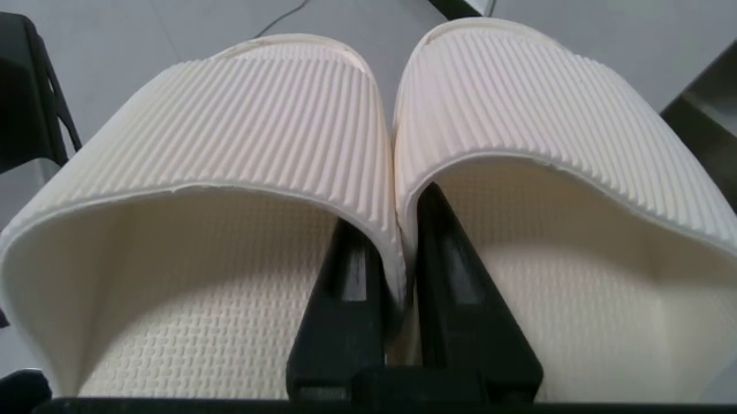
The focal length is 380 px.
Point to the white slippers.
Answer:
[255, 161]

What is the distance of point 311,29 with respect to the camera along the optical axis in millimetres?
1088
